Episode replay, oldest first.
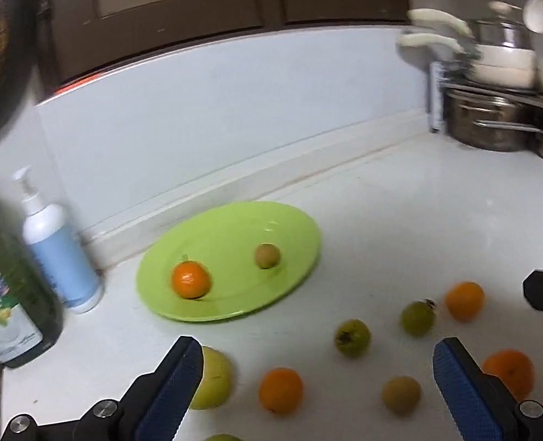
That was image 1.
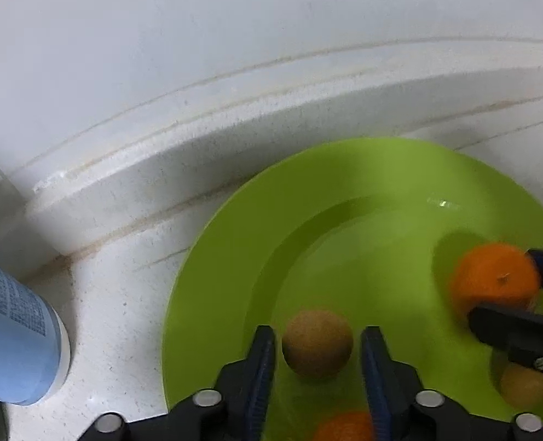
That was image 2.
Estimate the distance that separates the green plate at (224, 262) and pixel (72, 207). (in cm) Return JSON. {"estimate_cm": 9.0}
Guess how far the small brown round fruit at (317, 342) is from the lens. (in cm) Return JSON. {"estimate_cm": 10.8}
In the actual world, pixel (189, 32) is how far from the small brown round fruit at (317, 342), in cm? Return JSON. {"estimate_cm": 13.7}
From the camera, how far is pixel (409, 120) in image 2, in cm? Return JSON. {"estimate_cm": 20.9}
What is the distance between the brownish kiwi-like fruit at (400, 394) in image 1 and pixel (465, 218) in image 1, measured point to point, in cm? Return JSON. {"estimate_cm": 28.5}
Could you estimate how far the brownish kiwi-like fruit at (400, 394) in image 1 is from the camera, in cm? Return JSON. {"estimate_cm": 18.8}
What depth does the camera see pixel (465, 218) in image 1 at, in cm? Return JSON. {"estimate_cm": 38.4}
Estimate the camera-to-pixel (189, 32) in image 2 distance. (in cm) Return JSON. {"estimate_cm": 12.9}
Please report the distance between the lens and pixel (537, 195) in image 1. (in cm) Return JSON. {"estimate_cm": 40.1}
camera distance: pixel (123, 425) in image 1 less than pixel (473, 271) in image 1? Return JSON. {"estimate": true}
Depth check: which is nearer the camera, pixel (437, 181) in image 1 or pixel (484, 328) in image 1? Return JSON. {"estimate": "pixel (484, 328) in image 1"}
